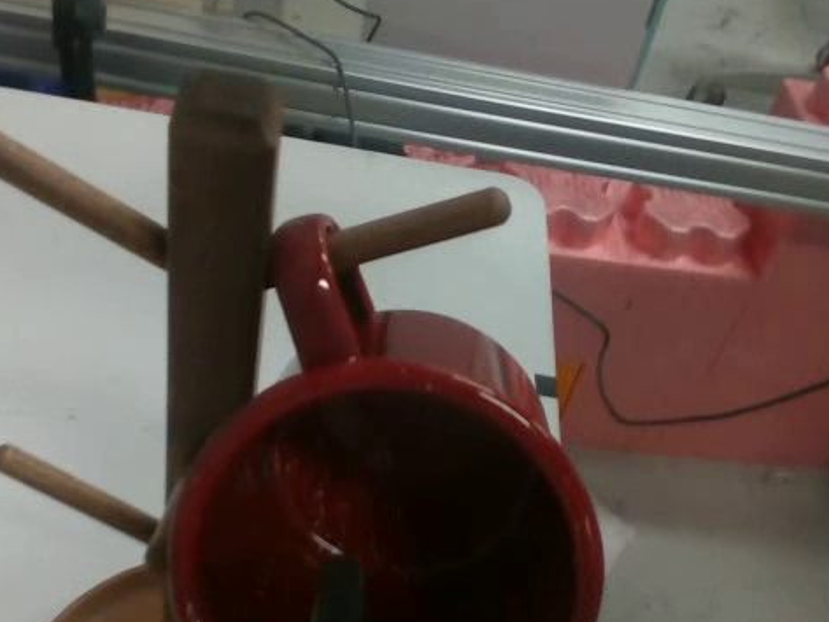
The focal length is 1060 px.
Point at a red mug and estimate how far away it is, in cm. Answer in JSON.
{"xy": [405, 456], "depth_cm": 30.7}
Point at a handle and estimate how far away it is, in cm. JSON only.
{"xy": [328, 305], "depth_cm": 24.1}
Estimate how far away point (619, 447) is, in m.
1.40
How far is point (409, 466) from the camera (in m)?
0.31
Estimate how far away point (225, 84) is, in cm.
21.9
